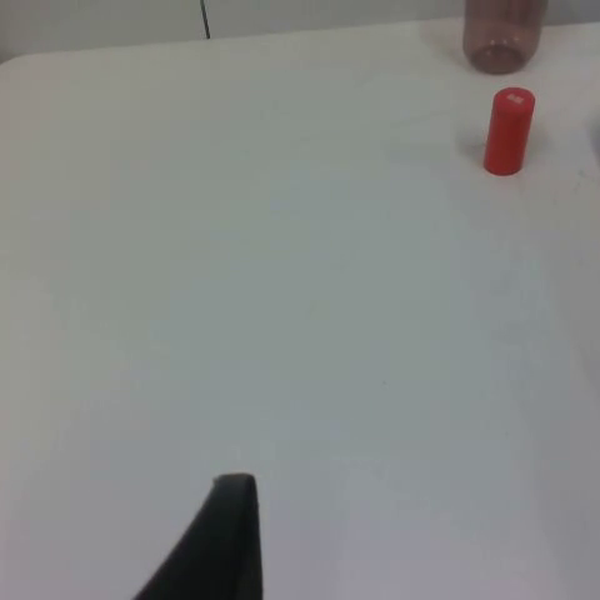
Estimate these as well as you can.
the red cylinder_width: 29 mm
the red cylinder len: 67 mm
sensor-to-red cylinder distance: 572 mm
